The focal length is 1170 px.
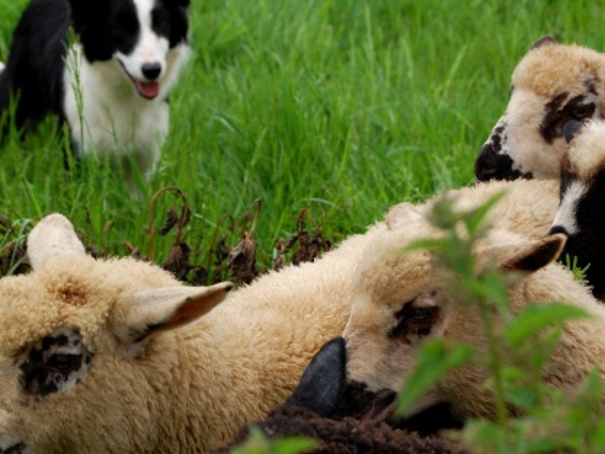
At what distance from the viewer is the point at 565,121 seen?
14.8ft

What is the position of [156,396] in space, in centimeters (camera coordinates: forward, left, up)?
(311, 39, -45)

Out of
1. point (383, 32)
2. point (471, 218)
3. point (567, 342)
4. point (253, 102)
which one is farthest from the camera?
point (383, 32)

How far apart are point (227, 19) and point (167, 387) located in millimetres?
4361

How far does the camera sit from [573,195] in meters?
3.86

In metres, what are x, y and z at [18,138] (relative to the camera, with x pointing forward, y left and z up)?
(6.37, 1.54, 0.48)

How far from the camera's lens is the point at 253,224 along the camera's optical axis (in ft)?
15.3

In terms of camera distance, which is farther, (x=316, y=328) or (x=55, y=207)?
(x=55, y=207)

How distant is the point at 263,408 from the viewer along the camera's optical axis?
3.30 meters

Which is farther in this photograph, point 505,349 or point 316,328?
point 316,328

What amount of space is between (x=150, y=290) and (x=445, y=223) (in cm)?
133

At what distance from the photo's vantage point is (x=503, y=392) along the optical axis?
1950 mm

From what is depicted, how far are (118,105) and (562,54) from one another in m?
3.09

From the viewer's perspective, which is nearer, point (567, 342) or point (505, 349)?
point (505, 349)

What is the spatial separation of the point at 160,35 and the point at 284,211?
1983 mm

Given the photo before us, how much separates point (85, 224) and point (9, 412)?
80.2 inches

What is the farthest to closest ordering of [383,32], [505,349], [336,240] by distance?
[383,32], [336,240], [505,349]

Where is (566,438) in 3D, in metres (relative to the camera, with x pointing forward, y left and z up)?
(1.85, -0.42, -0.33)

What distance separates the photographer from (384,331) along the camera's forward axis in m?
3.22

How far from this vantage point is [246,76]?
634 centimetres

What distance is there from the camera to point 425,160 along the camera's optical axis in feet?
18.1

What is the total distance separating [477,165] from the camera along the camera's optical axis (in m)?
4.58

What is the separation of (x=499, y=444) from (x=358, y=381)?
4.21 feet
